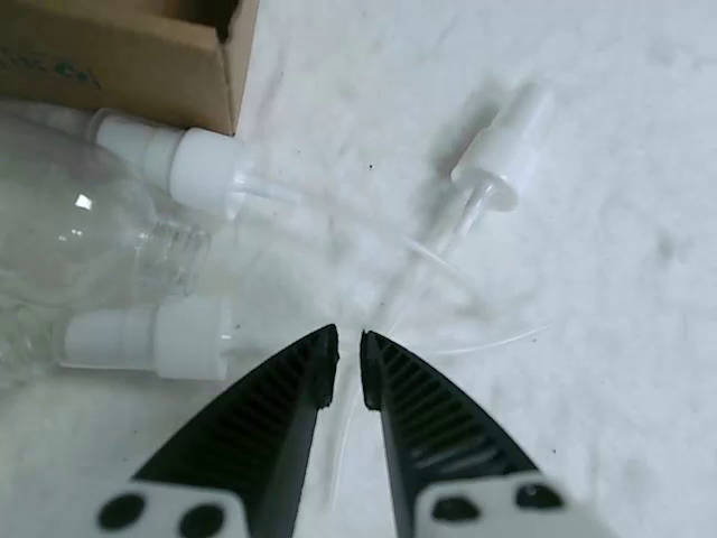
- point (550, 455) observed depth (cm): 15.6
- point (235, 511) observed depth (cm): 7.3
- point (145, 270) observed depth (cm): 14.4
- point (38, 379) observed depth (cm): 13.7
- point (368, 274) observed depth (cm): 16.1
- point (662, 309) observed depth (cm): 17.3
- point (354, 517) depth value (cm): 14.8
